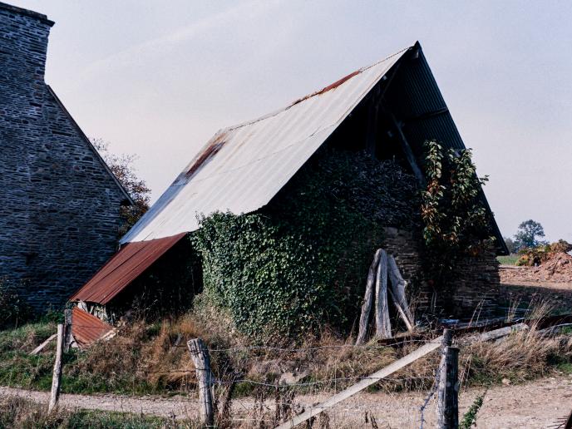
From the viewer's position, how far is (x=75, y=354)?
31.0ft

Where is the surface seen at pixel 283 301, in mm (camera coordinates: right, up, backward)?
(-36, -1521, -9556)

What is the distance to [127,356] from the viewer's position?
29.8 feet

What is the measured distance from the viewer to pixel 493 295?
1227 cm

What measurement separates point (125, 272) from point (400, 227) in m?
6.04

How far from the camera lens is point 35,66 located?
55.3ft

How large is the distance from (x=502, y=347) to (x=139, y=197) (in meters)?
23.3

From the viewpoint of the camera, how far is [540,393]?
754cm

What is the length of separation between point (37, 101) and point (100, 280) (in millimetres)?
6740

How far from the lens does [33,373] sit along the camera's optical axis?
886cm

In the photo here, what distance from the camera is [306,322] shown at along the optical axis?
31.3 ft

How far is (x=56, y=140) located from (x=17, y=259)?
3772 millimetres

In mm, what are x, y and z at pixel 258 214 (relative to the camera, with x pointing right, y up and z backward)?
(-487, 7, -9865)

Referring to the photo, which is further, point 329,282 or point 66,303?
point 66,303

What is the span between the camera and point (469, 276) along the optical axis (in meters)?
12.2

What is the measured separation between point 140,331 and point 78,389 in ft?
5.78

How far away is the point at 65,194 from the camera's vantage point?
16.8 meters

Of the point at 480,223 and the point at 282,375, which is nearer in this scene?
the point at 282,375

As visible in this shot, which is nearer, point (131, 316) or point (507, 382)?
point (507, 382)

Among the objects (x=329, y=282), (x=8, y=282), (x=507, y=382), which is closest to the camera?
(x=507, y=382)

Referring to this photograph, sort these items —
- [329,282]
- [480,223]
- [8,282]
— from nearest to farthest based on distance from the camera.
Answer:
1. [329,282]
2. [480,223]
3. [8,282]

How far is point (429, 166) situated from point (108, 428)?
8467 mm

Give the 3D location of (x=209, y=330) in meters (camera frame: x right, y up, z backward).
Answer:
(-1.45, -2.20, -10.39)
